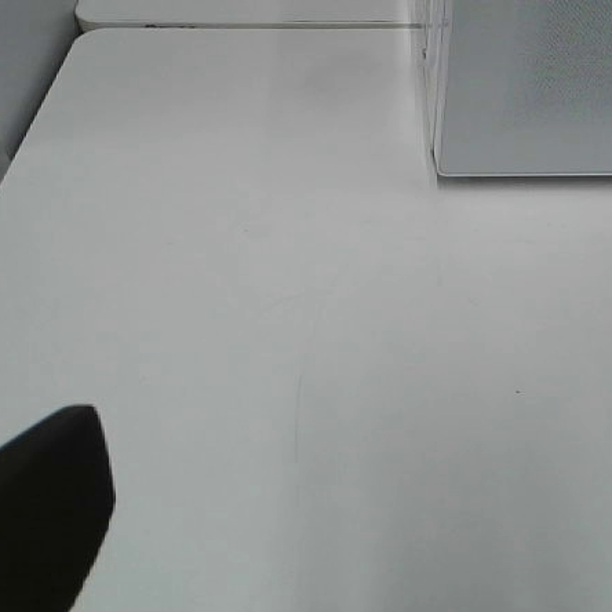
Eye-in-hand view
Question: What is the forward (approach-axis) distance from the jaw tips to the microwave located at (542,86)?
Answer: Approx. 39.1 cm

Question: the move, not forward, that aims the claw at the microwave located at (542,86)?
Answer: Right: 11.8 cm / up: 4.3 cm

